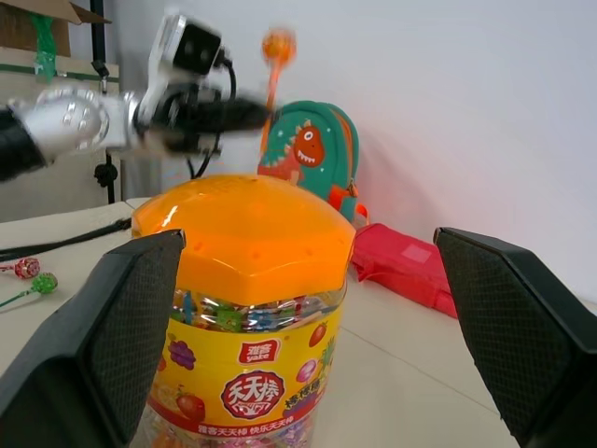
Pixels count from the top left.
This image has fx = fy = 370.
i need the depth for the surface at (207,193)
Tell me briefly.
Close to 8.4 in.
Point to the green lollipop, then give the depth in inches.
(44,282), 17.1 in
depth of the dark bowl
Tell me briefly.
I can't answer that: there isn't a dark bowl in the photo.
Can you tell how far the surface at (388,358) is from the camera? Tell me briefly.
15.7 in, roughly.
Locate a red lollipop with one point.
(26,268)
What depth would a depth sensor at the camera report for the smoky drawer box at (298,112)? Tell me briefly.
I can't tell, because I don't see any smoky drawer box.
